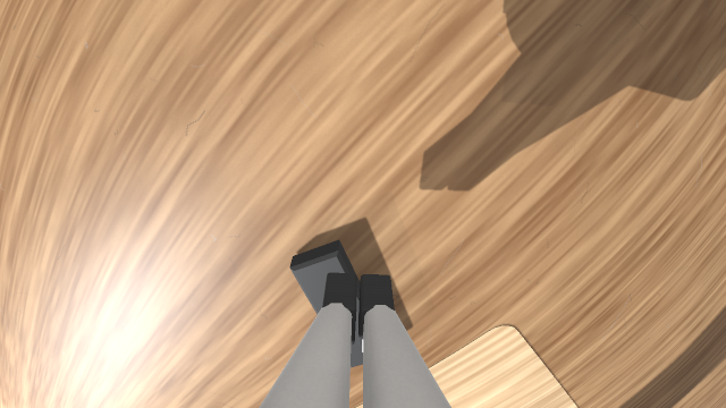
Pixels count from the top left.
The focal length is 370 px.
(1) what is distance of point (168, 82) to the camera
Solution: 127mm
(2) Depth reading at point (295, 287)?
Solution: 164mm
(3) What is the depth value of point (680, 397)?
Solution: 238mm
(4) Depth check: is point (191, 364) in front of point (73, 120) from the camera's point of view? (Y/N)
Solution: N
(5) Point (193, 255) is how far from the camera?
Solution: 156mm
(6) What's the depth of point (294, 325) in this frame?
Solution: 172mm
